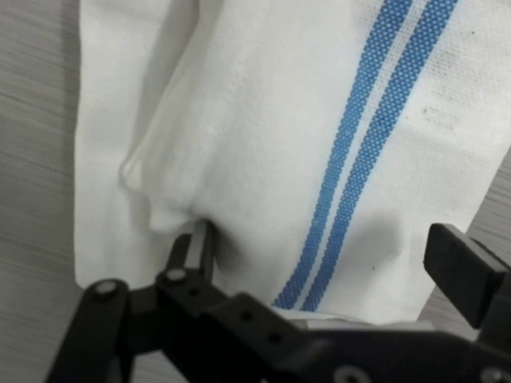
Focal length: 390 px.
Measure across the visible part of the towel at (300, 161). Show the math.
True span ≈ 18.1 cm
Opposite edges: (75, 161), (500, 161)
Apparent span = 500 − 75 = 425 px
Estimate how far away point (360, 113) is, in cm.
15.6
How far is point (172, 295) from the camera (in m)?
0.106
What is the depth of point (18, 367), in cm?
20.1
